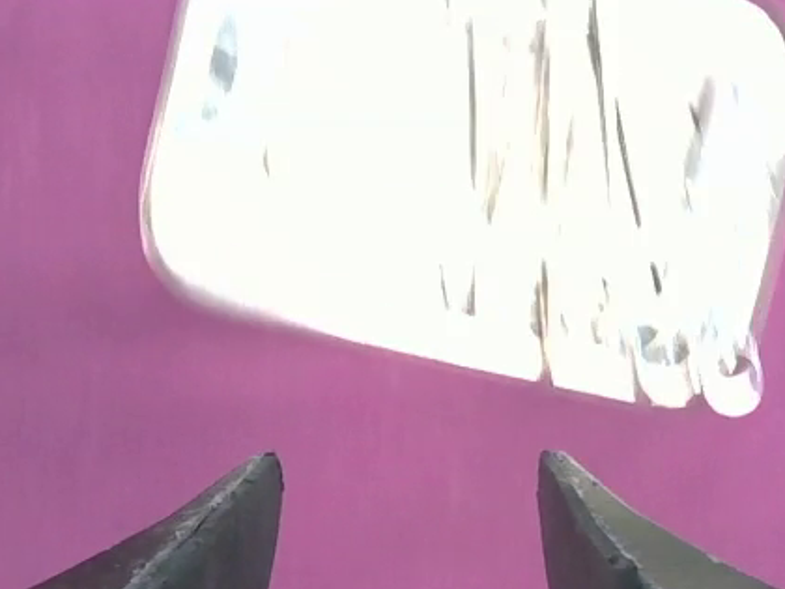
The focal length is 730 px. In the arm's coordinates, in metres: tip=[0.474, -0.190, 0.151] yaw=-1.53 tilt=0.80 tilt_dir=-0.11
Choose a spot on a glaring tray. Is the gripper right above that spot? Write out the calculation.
Glaring tray: at (328, 150)
Spot straight below the gripper: (371, 386)
Gap right in the picture ~ -0.016 m
Gap up in the picture ~ 0.089 m
Picture right, in the arm's axes = (cos(yaw), sin(yaw)) = (cos(-1.53), sin(-1.53)) = (0.041, -0.999)
Picture up, in the arm's axes = (-sin(yaw), cos(yaw)) = (0.999, 0.041)
Move = gap right * picture right + gap up * picture up = -0.016 * (0.041, -0.999) + 0.089 * (0.999, 0.041) = (0.088, 0.020) m
New position = tip + move = (0.474, -0.190) + (0.088, 0.020) = (0.562, -0.170) m
Distance to move = sqrt(0.088**2 + 0.020**2) = 0.090 m
Lined up (within 0.02 m)? 0.090 >= 0.02, so no
